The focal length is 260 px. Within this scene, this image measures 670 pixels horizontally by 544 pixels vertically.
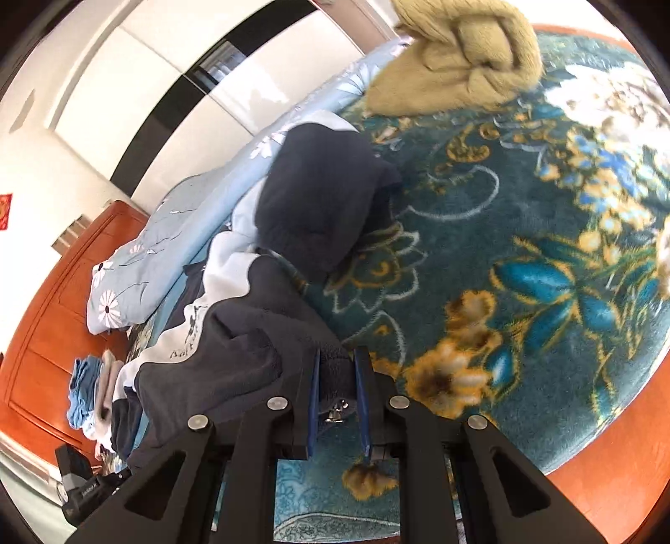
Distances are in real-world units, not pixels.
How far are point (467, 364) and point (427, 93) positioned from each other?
31.0cm

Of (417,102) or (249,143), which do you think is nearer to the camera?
(417,102)

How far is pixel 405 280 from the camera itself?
0.16 m

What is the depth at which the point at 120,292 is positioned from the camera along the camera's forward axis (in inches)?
30.63

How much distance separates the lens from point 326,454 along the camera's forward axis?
0.13m

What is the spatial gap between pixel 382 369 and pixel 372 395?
0.06 metres

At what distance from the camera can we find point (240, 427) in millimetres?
68

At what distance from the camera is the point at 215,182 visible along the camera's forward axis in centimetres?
130.8

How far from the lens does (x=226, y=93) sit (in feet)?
4.39

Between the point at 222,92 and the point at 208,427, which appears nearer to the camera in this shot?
the point at 208,427

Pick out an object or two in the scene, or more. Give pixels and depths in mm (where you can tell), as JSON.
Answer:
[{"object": "dark fleece jacket", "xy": [235, 335]}, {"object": "pale blue quilt", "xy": [176, 234]}, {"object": "blue flowered blanket", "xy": [524, 272], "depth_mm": 112}, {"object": "orange wooden headboard", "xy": [46, 318]}, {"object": "tan knitted garment", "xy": [457, 55]}]

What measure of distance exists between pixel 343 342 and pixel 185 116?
205.0 cm

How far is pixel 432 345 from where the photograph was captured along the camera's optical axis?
130 millimetres

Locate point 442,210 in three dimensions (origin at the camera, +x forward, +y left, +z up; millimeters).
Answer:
(170, -80, 54)

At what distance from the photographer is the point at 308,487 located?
126 mm

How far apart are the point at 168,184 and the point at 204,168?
34.2 cm

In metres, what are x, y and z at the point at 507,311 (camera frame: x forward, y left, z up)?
(0.110, -0.091, -0.015)

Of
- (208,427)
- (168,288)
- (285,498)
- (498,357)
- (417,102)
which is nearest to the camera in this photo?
(208,427)
